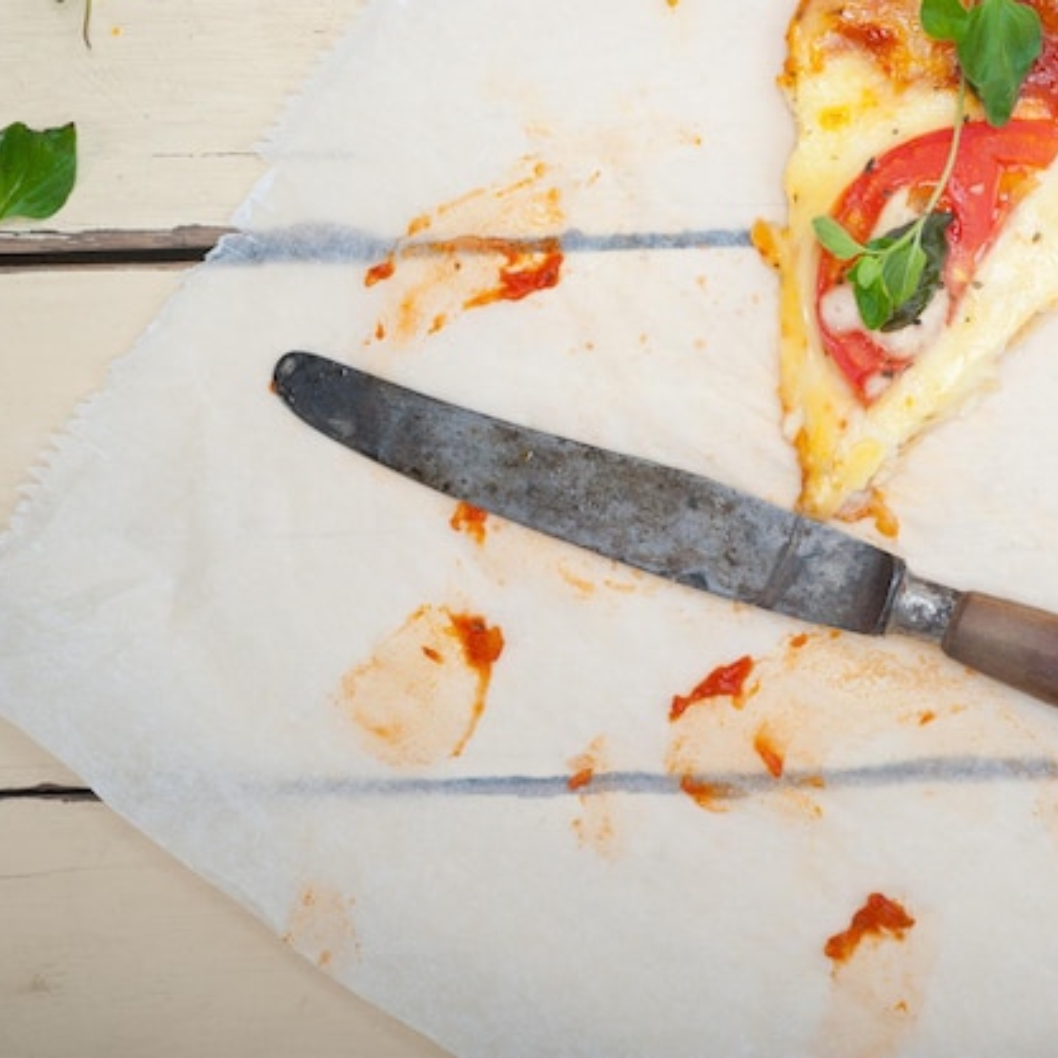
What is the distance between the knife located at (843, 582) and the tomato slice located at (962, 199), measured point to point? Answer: 7.6cm.
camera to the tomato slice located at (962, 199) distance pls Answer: 42.3cm.
